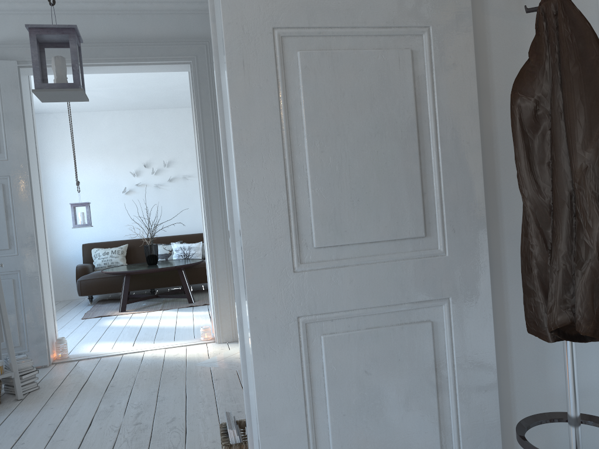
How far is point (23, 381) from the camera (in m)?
3.438
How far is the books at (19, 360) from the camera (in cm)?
343.9
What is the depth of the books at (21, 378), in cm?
344.7
